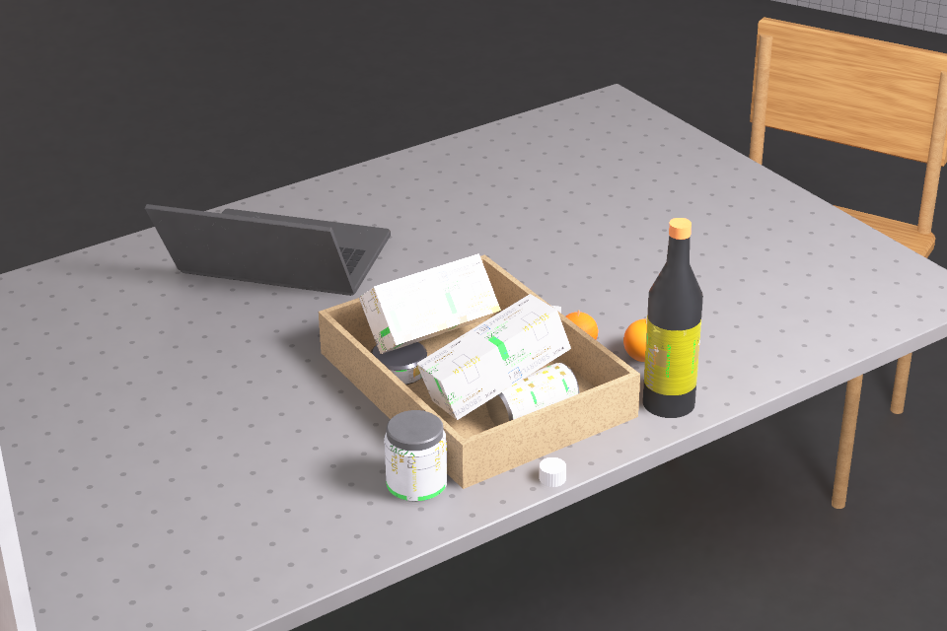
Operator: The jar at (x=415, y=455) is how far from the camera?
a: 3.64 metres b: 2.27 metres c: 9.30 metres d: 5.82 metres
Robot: b: 2.27 metres
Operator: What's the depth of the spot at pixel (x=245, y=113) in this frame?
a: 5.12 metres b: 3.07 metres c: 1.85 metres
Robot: a: 5.12 metres
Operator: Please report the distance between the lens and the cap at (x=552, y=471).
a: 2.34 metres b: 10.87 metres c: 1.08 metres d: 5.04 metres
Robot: a: 2.34 metres
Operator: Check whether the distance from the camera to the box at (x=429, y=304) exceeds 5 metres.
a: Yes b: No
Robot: b: No
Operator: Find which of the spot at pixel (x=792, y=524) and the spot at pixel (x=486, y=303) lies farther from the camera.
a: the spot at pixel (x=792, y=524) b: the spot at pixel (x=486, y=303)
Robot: a: the spot at pixel (x=792, y=524)
